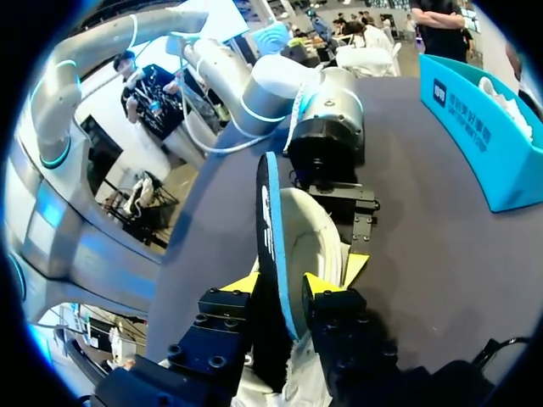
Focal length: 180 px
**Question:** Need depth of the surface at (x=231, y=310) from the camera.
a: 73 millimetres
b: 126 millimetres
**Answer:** a: 73 millimetres

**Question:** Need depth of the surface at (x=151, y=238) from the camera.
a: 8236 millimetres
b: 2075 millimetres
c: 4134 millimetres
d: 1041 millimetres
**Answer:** d: 1041 millimetres

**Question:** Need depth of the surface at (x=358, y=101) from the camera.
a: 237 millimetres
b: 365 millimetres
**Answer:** a: 237 millimetres

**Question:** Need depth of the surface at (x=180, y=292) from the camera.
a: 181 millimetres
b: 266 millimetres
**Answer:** b: 266 millimetres

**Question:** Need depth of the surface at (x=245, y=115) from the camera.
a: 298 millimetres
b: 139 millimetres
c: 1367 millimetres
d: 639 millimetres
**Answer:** a: 298 millimetres

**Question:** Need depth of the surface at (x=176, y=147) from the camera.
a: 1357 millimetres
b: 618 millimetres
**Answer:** a: 1357 millimetres

